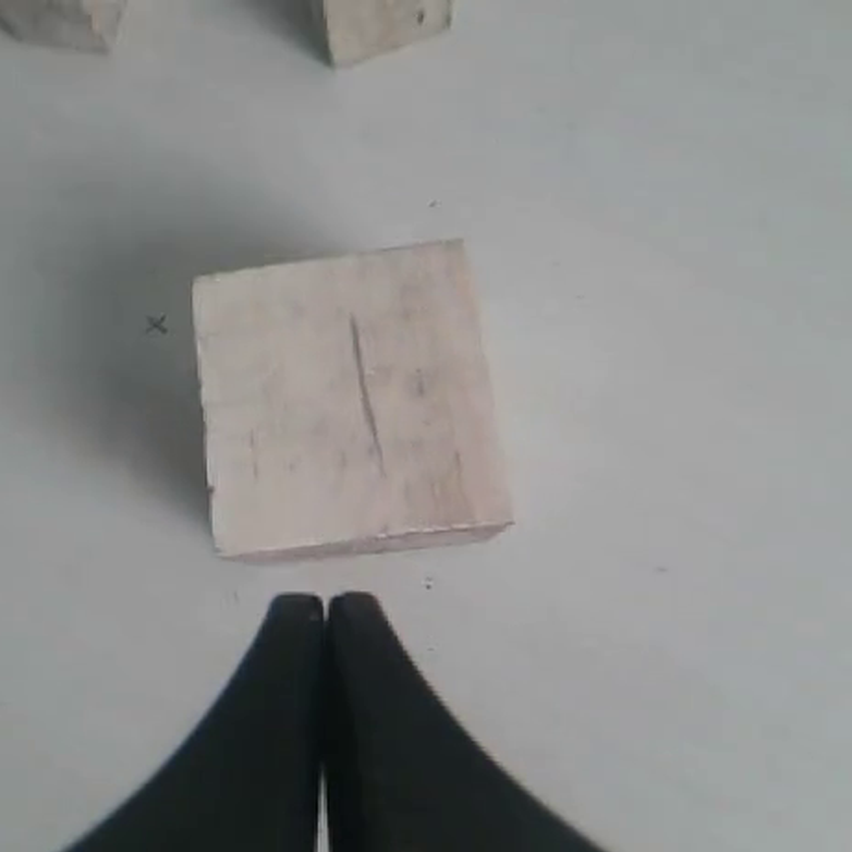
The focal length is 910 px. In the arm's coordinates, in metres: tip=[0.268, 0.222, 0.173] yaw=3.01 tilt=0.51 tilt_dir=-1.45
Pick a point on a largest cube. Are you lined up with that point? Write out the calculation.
Largest cube: at (352, 396)
Going straight down, the gripper lands at: (383, 577)
Gap right in the image ≈ -0.006 m
Gap up in the image ≈ 0.052 m
Image right, in the arm's axes = (cos(yaw), sin(yaw)) = (cos(3.01), sin(3.01)) = (-0.991, 0.131)
Image up, in the arm's axes = (-sin(yaw), cos(yaw)) = (-0.131, -0.991)
Move = gap right · image right + gap up · image up = -0.006 · (-0.991, 0.131) + 0.052 · (-0.131, -0.991) = (-0.001, -0.052) m
New position = tip + move = (0.268, 0.222) + (-0.001, -0.052) = (0.267, 0.170) m
Length of the move = √((-0.001)² + (-0.052)²) = 0.052 m
Lined up (within 0.02 m)? 0.052 ≥ 0.02, so no
